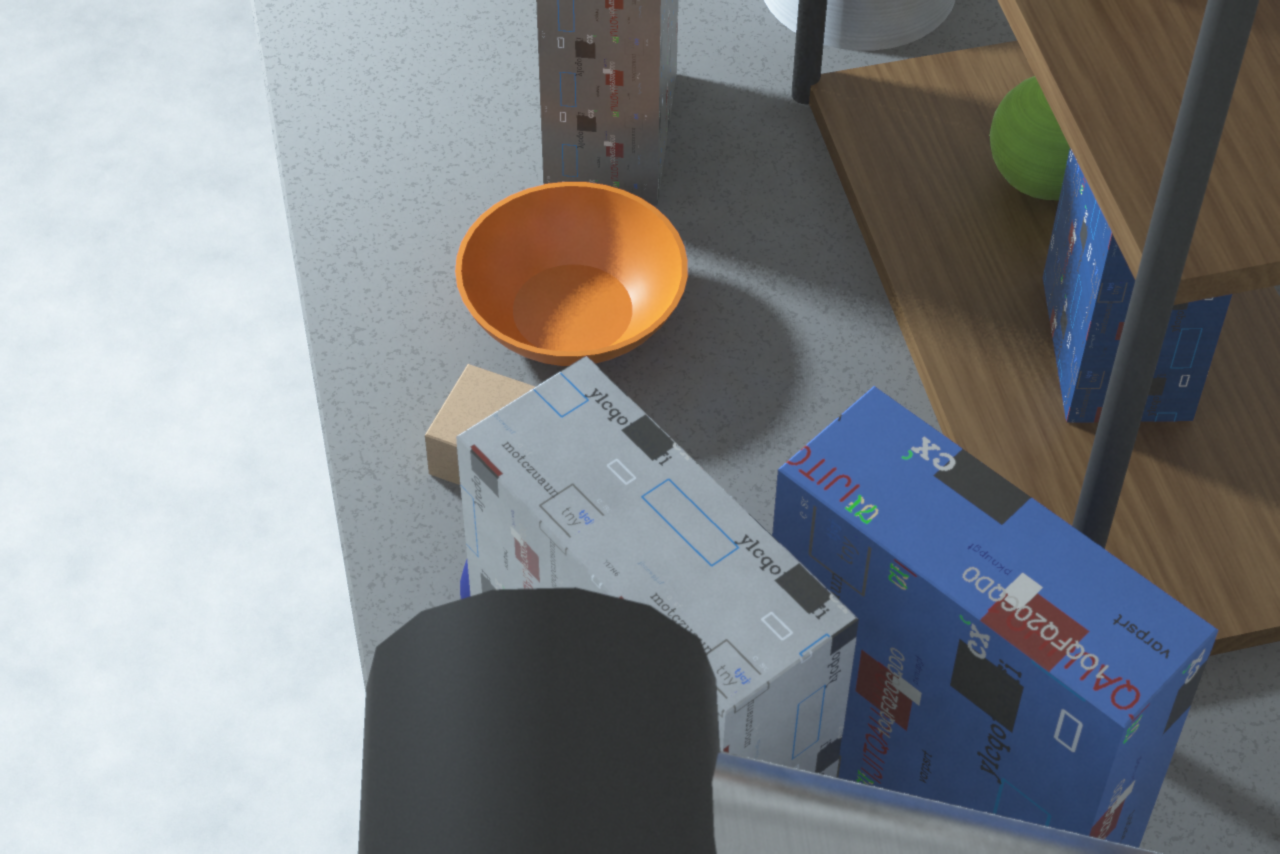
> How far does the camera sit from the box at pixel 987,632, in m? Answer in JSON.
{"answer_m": 0.857}
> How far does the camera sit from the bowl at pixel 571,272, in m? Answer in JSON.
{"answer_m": 1.231}
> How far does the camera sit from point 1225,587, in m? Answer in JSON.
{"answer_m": 1.101}
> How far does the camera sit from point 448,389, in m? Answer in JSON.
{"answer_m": 1.188}
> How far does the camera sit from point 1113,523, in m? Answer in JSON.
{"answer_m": 1.123}
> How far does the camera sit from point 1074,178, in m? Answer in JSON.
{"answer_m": 1.132}
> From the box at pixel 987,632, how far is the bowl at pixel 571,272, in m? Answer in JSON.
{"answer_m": 0.435}
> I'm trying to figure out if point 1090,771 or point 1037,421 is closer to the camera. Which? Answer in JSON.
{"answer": "point 1090,771"}
